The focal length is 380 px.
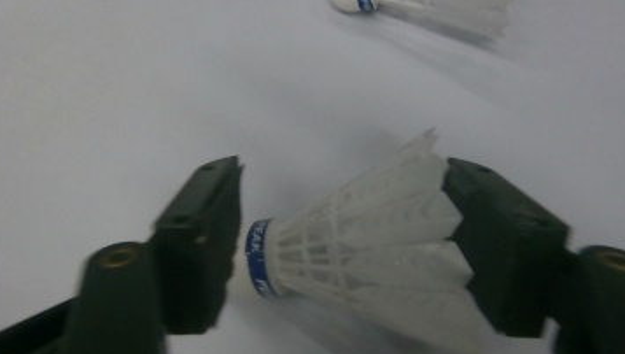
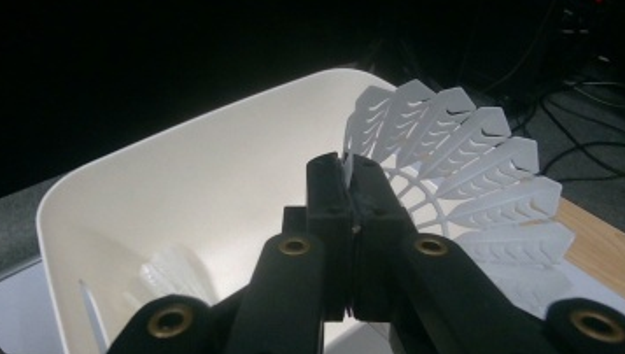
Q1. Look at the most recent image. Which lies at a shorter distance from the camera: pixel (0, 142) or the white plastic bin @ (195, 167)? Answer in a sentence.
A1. Between pixel (0, 142) and the white plastic bin @ (195, 167), the one closer to the camera is the white plastic bin @ (195, 167).

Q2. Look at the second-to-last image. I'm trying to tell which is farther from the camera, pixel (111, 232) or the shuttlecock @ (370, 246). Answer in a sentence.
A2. Comparing pixel (111, 232) with the shuttlecock @ (370, 246), the object at greater depth is pixel (111, 232).

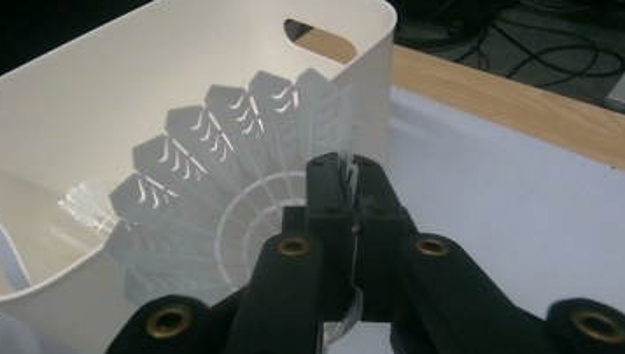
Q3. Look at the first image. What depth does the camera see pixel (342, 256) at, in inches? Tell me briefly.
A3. The photo places pixel (342, 256) at a depth of 4.1 inches.

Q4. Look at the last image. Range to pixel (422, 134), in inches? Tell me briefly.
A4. The camera sees pixel (422, 134) at a depth of 14.2 inches.

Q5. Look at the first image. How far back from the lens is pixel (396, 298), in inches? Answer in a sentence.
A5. From where the picture was taken, pixel (396, 298) is about 3.5 inches away.

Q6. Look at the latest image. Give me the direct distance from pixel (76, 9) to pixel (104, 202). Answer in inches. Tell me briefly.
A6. Going straight from pixel (76, 9) to pixel (104, 202) covers 27.6 inches.

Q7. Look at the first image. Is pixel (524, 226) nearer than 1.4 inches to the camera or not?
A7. No

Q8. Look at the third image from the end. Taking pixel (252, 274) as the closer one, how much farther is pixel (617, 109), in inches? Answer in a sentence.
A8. The distance from the camera to pixel (617, 109) minus the distance to pixel (252, 274) comes out to 1.9 inches.

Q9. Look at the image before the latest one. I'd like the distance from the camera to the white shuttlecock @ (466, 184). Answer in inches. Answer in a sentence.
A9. The distance from the camera to the white shuttlecock @ (466, 184) is 6.3 inches.

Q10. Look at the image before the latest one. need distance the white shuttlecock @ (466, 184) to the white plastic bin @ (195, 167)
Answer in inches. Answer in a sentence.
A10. The distance from the white shuttlecock @ (466, 184) to the white plastic bin @ (195, 167) is 8.3 inches.

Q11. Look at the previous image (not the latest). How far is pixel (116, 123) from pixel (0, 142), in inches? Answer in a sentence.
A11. Pixel (0, 142) lies at a distance from pixel (116, 123) of about 11.6 inches.

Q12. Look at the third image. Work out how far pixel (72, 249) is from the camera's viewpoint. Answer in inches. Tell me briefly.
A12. Pixel (72, 249) appears at a camera distance of 11.1 inches.

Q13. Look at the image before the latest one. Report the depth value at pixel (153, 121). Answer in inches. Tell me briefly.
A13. The z-distance from the camera to pixel (153, 121) is 48.0 inches.

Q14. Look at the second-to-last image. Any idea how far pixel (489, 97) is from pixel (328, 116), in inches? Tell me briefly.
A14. The straight-line distance between pixel (489, 97) and pixel (328, 116) is 54.2 inches.

